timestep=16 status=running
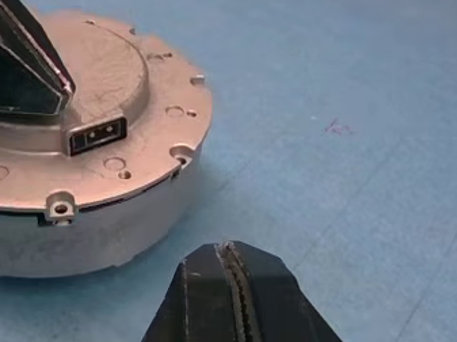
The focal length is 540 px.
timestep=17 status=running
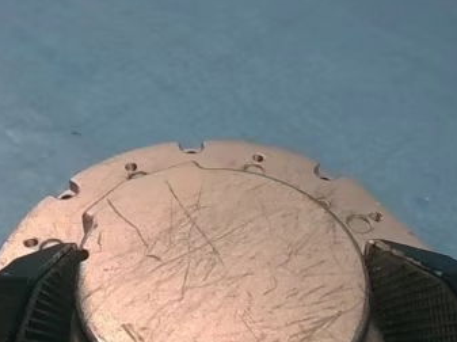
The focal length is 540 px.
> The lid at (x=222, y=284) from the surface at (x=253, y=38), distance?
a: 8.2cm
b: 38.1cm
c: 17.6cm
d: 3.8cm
c
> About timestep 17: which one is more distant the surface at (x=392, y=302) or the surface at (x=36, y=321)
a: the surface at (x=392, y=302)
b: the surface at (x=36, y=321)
a
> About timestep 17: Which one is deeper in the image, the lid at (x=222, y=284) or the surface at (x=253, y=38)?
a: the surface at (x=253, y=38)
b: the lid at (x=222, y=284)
a
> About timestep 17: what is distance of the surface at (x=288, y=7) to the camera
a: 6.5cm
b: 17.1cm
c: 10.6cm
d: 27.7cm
d
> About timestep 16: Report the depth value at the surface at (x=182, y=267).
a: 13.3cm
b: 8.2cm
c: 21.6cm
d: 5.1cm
b
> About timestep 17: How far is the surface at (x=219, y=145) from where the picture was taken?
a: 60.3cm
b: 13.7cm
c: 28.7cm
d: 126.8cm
b
